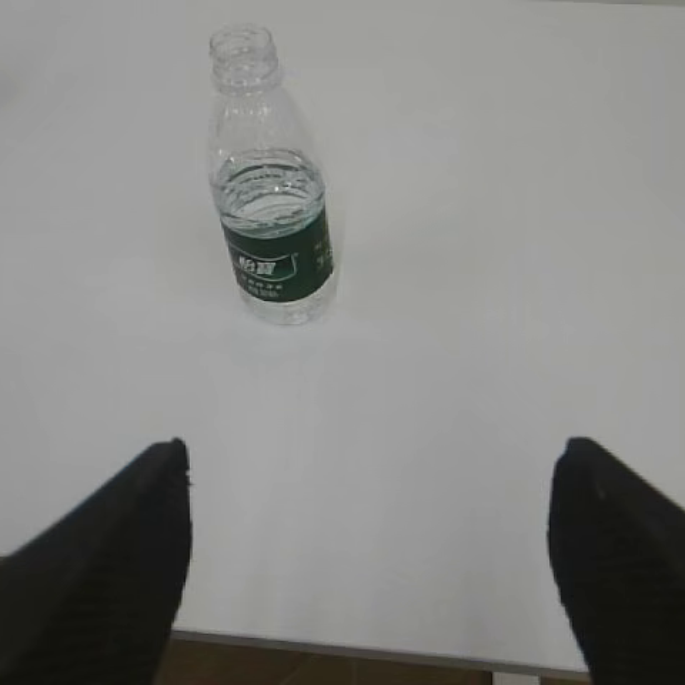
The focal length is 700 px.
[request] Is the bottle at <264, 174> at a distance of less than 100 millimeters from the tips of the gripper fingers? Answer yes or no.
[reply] No
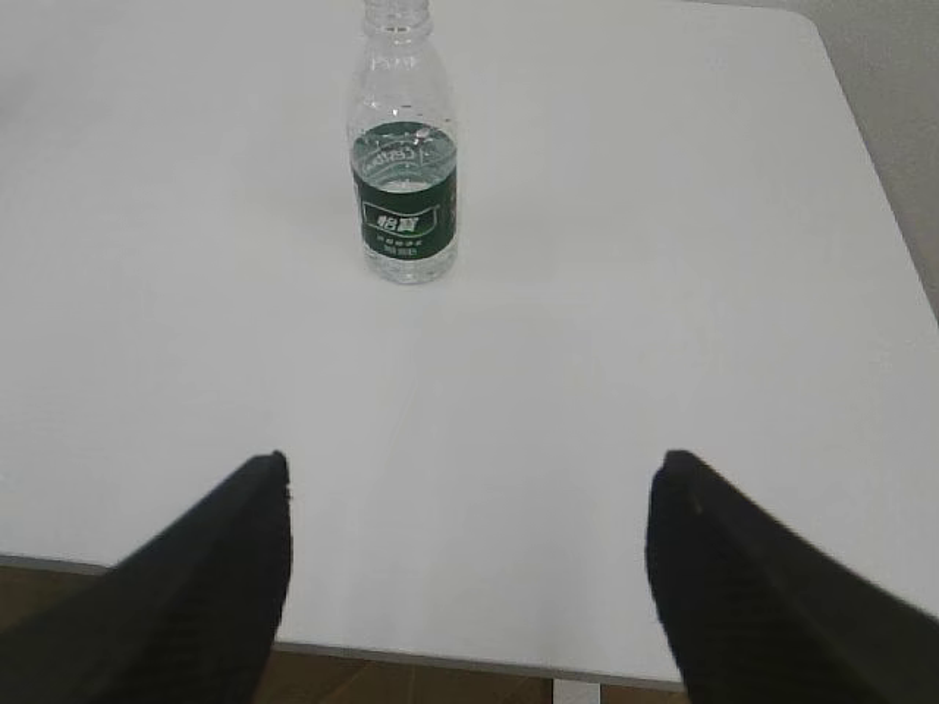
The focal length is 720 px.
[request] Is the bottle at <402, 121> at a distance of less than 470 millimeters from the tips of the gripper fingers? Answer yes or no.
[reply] Yes
